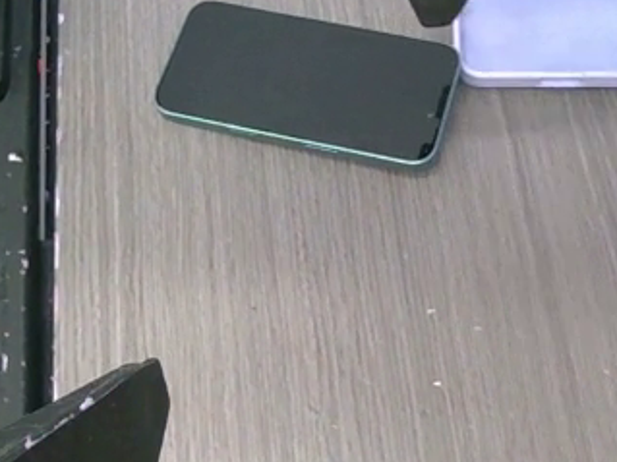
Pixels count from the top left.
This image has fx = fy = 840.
In this picture, how far from the camera is point (424, 248) in cm? A rough figure will do. Reply in plain English. -> I'd say 40cm.
In this picture, how far from the camera is point (248, 302) in cm? A rough figure will do. Reply in plain English. -> I'd say 40cm.
In this picture, how far from the camera is point (528, 453) in cm? A rough figure will do. Reply in plain English. -> I'd say 36cm.
In this picture, how far from the camera is point (45, 149) in cm? A rough figure will do. Reply in plain English. -> I'd say 44cm.
In this picture, how far from the camera is point (364, 314) in cm? A rough figure will do. Reply in plain English. -> I'd say 39cm.
In this picture, how far from the camera is point (209, 159) in cm? A rough figure will do. Reply in plain English. -> I'd say 43cm.
I'm wondering how far point (209, 159) is from point (364, 314). Measure in cm. A rough figure will do. Reply in plain English. -> Roughly 11cm.
